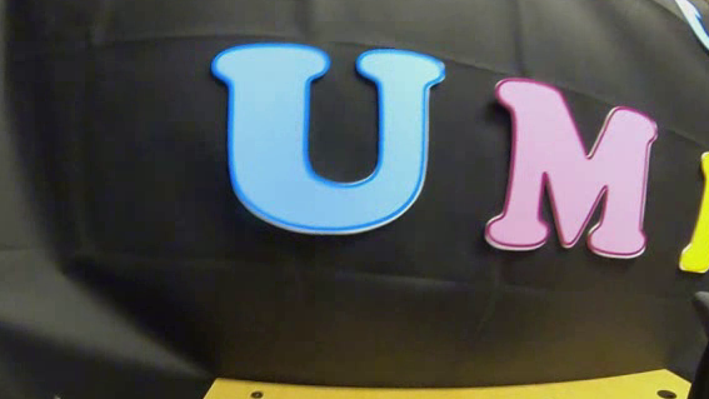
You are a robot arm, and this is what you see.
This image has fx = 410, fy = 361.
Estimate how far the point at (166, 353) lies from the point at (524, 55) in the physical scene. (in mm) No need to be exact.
853 mm

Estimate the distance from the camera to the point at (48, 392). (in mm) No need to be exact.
438 mm

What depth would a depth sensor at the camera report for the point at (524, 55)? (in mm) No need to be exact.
595 mm

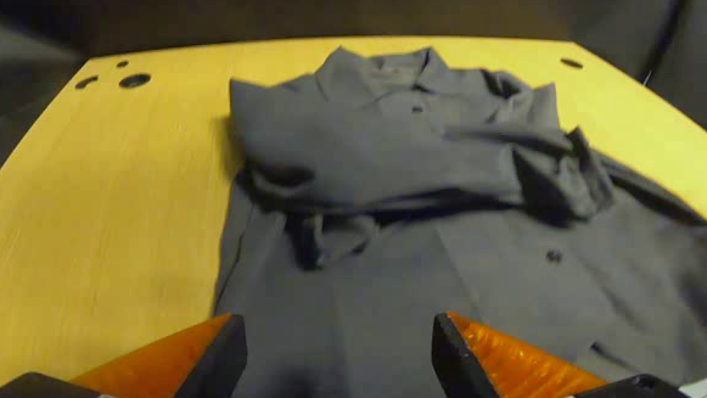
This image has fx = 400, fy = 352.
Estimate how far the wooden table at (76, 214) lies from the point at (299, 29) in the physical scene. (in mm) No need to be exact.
518 mm

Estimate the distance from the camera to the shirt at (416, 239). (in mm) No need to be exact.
301 mm

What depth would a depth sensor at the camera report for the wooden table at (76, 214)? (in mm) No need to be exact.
305 mm

